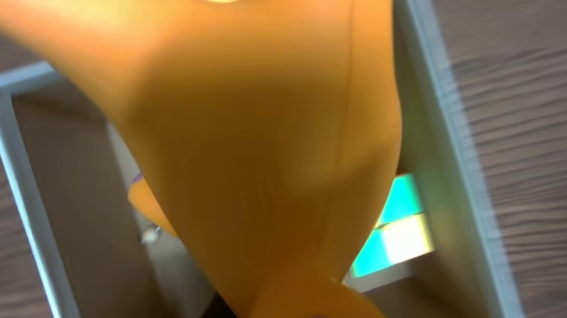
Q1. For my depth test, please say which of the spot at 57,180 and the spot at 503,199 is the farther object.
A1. spot at 503,199

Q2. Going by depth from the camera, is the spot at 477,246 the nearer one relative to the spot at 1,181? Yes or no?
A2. Yes

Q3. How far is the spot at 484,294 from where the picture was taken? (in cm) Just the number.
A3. 15.2

